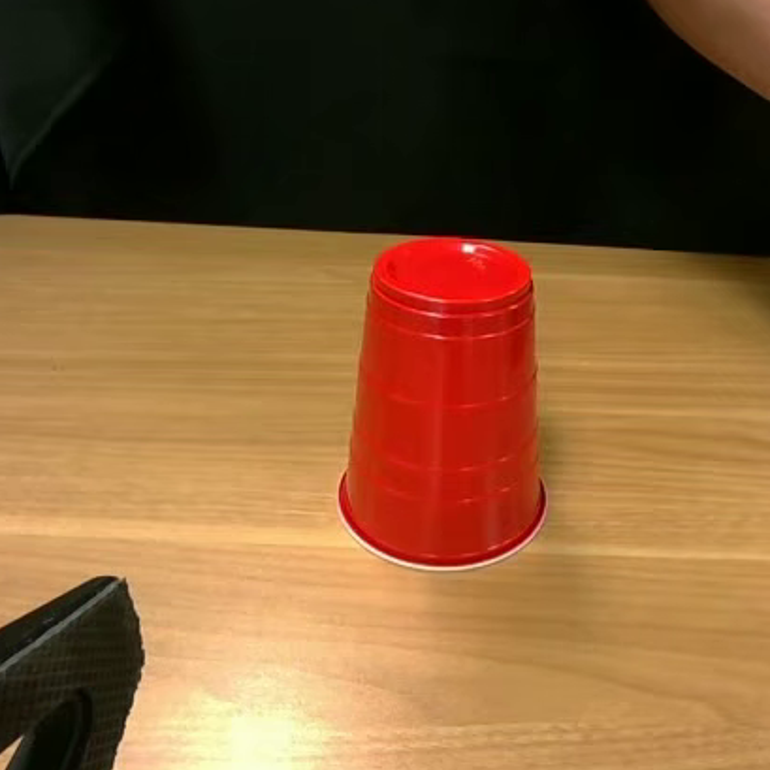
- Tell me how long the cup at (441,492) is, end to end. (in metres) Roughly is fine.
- Somewhere around 0.13 metres.
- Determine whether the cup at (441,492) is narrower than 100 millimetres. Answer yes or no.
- Yes.
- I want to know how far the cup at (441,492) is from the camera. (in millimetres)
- I'd estimate 287 millimetres.
